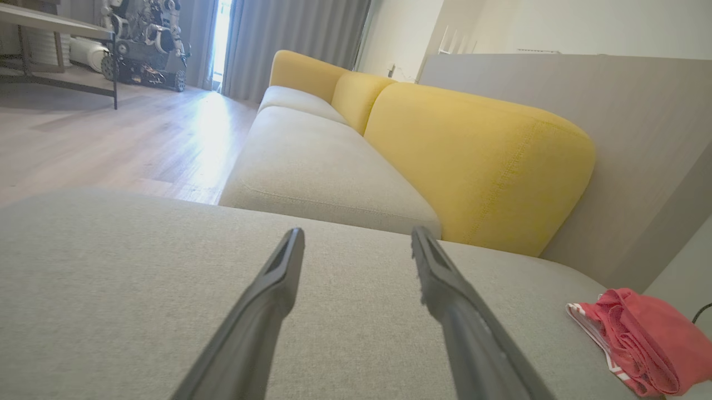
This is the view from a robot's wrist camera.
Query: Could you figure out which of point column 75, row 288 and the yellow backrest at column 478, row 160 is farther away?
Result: I'd go with the yellow backrest at column 478, row 160.
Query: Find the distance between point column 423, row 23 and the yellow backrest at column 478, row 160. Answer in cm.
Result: I'd say 160.5 centimetres.
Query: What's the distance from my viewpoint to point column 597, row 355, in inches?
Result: 13.2 inches, roughly.
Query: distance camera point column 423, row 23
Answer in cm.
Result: Around 182.4 centimetres.
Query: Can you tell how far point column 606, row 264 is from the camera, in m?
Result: Roughly 0.668 metres from the viewpoint.
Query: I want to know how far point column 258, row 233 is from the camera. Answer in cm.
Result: Roughly 36.7 centimetres from the viewpoint.
